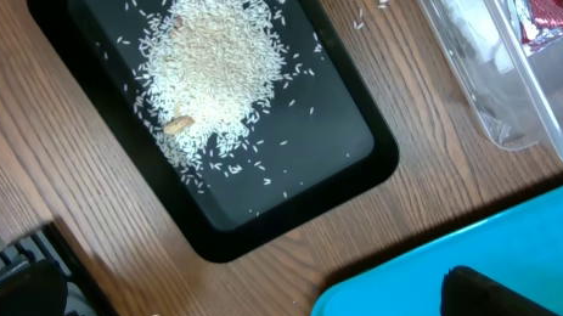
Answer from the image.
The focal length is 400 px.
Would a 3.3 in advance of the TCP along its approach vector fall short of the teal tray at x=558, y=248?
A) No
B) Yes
B
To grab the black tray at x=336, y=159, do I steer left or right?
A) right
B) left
A
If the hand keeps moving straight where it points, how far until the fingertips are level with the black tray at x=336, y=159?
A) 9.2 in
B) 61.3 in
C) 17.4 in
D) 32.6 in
A
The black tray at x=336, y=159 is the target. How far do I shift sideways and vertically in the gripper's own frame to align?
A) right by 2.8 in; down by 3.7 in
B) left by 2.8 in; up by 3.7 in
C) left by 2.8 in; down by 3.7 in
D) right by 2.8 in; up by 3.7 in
A
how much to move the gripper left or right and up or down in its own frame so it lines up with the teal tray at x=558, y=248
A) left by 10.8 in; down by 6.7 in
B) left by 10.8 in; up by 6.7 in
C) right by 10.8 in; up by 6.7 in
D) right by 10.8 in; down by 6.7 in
D
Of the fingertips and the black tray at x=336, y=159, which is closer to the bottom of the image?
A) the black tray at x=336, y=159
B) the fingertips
B
